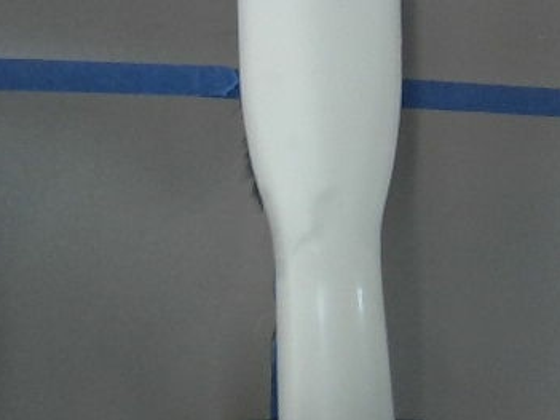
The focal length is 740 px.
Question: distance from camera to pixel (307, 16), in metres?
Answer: Depth: 0.182m.

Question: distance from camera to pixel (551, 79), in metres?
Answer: Depth: 0.261m.

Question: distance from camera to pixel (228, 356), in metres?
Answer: Depth: 0.240m.

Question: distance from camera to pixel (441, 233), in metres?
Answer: Depth: 0.253m.

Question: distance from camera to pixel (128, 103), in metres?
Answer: Depth: 0.237m.

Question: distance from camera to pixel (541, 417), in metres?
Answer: Depth: 0.257m.

